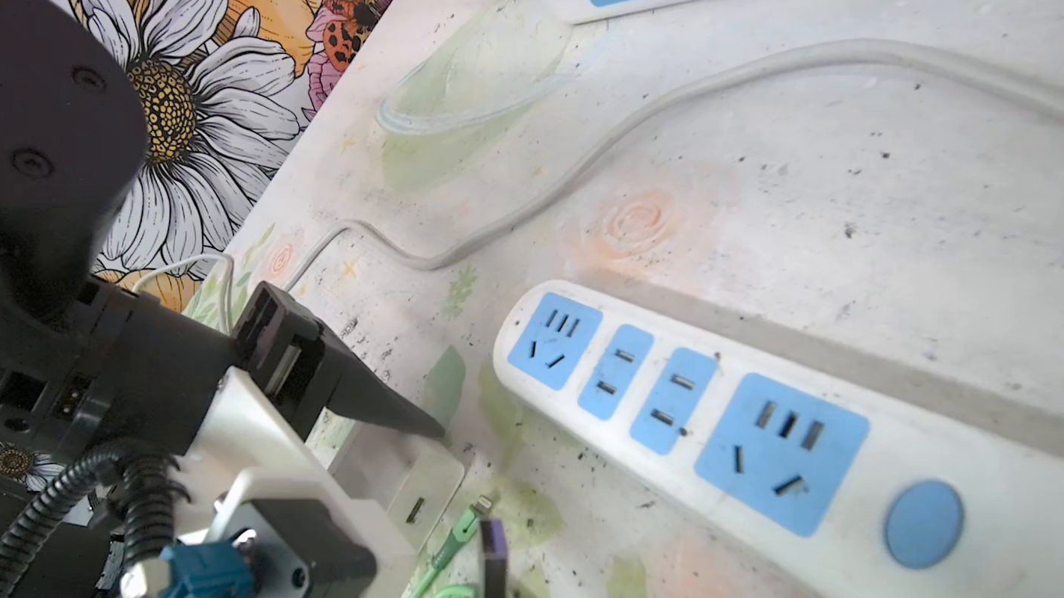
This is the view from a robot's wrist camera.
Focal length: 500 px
[request] If the arm reached for the image centre instead of the round blue switch, which way would it be off from the round blue switch, left or right?
[reply] Left.
[request] A vertical line starts at the photo's centre and slides sideways. To cross the round blue switch before reaching a side edge, which way should it slide, left or right?
[reply] Right.
[request] To move the power strip farther from the middle of the picture, which way would it have to go, left or right?
[reply] Right.
[request] If the power strip were nudged toward the picture's centre line, which way would it travel, left or right?
[reply] Left.
